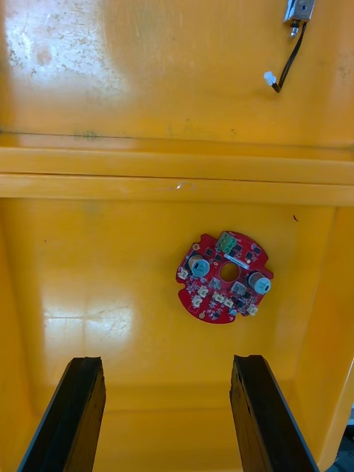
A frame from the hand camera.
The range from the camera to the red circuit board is 10.8 inches.
